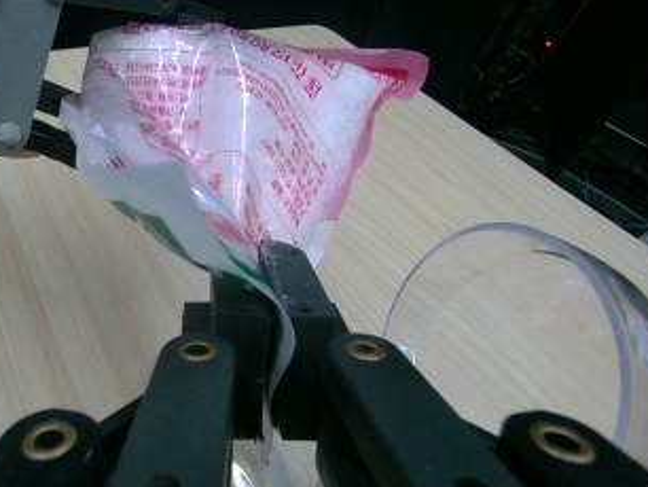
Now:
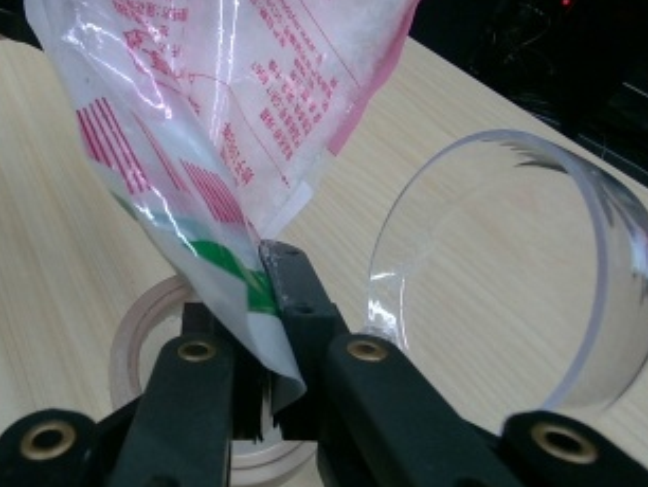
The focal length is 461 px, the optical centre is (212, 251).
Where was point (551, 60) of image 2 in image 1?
[536, 98]
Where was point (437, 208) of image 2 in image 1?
[449, 284]
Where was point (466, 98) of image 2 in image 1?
[461, 143]
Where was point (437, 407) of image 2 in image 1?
on the gripper
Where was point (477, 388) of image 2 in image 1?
hidden
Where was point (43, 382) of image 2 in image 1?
hidden
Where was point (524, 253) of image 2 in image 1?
[519, 301]
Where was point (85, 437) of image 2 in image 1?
on the gripper
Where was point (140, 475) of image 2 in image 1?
on the gripper
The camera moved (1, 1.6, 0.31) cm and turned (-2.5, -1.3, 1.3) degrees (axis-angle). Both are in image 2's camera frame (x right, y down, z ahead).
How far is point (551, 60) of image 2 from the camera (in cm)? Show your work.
Match in image 1: (536, 98)
Lens distortion: small
Corrected for the turn = (536, 98) rotated by (2.5, 1.3, -1.3) degrees = (553, 65)
Parallax in y = 65 - 60 = 5 px, too small to triangulate
Estimated depth ≈ 160.3 cm
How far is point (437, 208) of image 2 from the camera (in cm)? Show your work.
Match in image 1: (449, 284)
Lens distortion: small
Corrected for the turn = (449, 284) rotated by (2.5, 1.3, -1.3) degrees = (462, 259)
Parallax in y = 259 - 208 = 51 px
Pixels from centre = 259 - 251 = 8 px
Depth = (focal length × move down - pixels from centre × move ahead) / parallax = (461 × 1.6 - 8 × 0.31) / 51 = (737.6 - 2.48) / 51 = 735.12 / 51 = 14.4 cm
